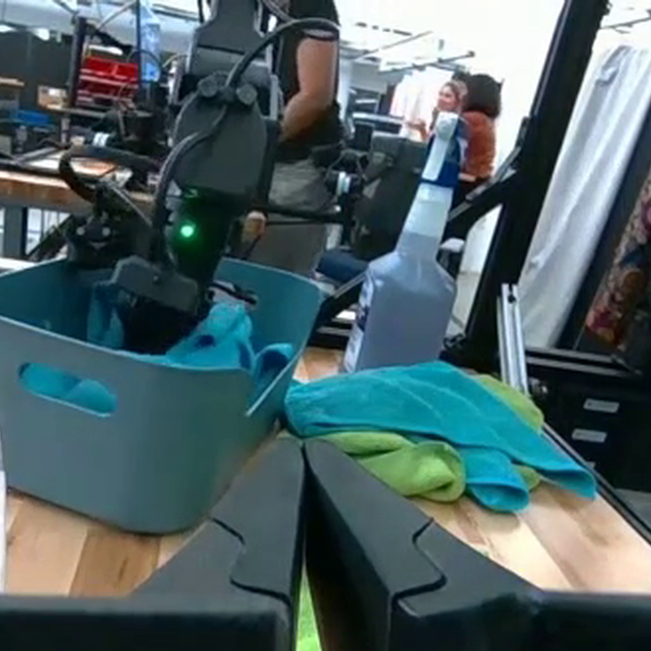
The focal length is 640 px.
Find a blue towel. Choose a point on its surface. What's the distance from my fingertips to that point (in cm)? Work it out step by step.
Where the fingertips would meet: at (308, 472), depth ≈ 11.0 cm
Blue towel: at (423, 401), depth ≈ 55.8 cm
Forward = object depth - fingertip depth = 55.8 - 11.0 = 44.8 cm
Right of the fingertips ≈ 14.2 cm
Down from the fingertips ≈ 1.7 cm
Distance = √(forward² + right² + down²) = √(44.8² + 14.2² + 1.7²) = 47.0 cm
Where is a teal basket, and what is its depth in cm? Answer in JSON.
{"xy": [137, 462], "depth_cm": 37.1}
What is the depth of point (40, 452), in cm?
37.8
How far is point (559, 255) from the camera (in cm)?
352.6
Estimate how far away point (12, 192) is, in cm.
169.1
